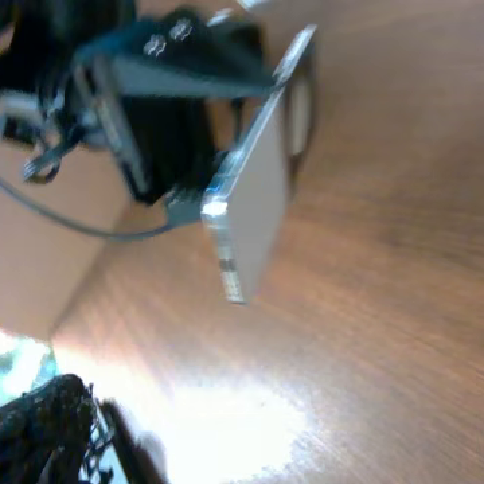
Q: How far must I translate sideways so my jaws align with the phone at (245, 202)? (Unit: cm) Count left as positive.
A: 2.5
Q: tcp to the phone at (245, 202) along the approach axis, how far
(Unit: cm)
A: 11.5
